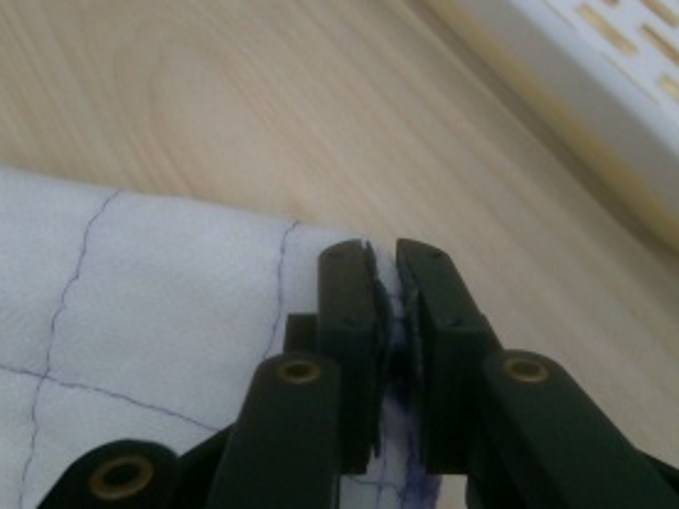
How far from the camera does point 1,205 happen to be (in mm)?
133

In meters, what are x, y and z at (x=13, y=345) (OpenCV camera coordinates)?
(-0.072, 0.020, 0.116)

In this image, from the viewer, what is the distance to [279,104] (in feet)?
0.53

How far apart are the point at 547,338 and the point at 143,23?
0.16 metres

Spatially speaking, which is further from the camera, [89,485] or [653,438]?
[653,438]

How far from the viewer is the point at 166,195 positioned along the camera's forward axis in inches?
5.94

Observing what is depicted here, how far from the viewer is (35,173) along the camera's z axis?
153mm

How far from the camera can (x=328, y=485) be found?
0.05m

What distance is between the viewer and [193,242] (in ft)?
0.41

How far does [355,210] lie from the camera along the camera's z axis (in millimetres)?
149

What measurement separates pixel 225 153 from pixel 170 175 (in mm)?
17

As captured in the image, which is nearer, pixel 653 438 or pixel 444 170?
pixel 653 438

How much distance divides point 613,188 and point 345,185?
0.07m

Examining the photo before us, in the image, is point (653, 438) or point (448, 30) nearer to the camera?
point (653, 438)

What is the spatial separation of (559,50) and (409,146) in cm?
4.6

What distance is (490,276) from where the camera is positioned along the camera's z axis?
0.14m

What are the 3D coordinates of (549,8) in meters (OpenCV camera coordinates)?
(0.057, -0.066, 0.144)
